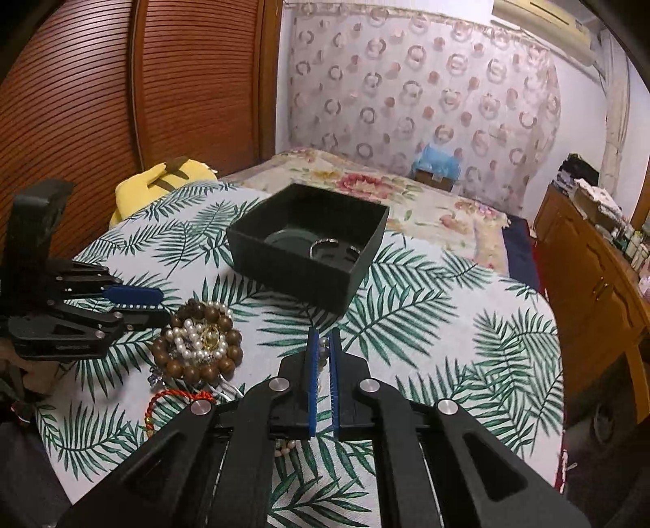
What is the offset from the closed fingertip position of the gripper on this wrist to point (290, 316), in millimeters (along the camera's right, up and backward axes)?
(-31, -2, -94)

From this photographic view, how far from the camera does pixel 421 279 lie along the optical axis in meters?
0.27

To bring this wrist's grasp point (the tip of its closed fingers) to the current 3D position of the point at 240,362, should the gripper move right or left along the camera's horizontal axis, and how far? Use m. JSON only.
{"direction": "left", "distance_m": 0.068}

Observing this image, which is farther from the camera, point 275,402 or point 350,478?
point 350,478

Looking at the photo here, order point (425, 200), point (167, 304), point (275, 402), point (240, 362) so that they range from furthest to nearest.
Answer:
point (425, 200) → point (167, 304) → point (240, 362) → point (275, 402)

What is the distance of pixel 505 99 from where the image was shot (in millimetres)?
1135

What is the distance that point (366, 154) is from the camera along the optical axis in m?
1.96

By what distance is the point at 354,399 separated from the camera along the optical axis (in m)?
0.08

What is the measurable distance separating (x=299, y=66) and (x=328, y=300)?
7.657 feet

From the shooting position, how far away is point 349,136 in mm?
1912

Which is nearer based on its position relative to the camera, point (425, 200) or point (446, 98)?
point (425, 200)

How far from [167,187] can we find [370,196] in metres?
0.83

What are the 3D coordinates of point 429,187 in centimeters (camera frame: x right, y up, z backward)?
(56.8, 46.2, -120.1)

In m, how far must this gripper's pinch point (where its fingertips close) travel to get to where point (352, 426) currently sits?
0.06

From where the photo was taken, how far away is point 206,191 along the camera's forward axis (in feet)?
1.35

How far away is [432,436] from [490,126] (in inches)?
83.84

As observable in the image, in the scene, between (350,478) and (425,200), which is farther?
(425,200)

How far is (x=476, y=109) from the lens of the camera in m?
1.32

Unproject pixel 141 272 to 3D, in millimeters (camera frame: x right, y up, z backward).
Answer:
(-226, 2, -253)

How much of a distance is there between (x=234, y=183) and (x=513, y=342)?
3.409ft

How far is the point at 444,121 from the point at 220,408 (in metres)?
2.13

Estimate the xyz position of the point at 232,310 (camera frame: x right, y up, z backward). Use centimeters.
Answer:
(-8.6, -3.4, -22.5)

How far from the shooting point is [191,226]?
0.33m

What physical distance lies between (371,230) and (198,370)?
0.23 metres

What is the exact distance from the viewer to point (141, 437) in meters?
0.12

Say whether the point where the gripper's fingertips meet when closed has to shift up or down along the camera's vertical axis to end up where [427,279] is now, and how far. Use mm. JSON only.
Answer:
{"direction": "up", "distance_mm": 31}

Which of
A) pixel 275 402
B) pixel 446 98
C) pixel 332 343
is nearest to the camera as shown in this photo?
pixel 275 402
